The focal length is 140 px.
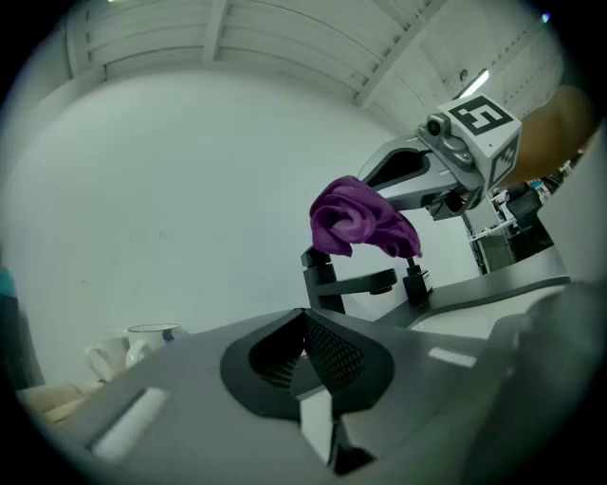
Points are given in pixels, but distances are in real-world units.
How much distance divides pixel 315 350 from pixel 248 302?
0.578 ft

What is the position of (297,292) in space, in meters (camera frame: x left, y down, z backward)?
(0.013, 0.100, -0.266)

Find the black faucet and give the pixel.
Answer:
[326, 279]

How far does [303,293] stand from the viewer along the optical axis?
270mm

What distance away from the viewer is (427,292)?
1.105ft

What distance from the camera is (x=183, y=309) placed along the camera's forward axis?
6.98 inches

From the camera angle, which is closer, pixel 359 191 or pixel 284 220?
pixel 359 191

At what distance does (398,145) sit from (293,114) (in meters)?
0.710

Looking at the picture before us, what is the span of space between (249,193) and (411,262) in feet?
1.693

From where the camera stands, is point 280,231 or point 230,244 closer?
point 230,244

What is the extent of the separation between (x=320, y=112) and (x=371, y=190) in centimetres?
100.2

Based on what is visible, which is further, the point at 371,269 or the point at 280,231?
the point at 371,269

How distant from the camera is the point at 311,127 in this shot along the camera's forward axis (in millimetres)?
575

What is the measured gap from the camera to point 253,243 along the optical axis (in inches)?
10.62

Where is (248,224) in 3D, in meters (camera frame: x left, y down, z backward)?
(0.115, -0.034, -0.280)

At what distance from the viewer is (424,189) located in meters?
0.109

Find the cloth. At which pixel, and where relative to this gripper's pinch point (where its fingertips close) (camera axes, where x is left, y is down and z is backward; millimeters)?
[360,219], offset (-39, -71, -3)

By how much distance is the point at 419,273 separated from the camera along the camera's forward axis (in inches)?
14.39

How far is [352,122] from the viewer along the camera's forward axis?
35.04 inches
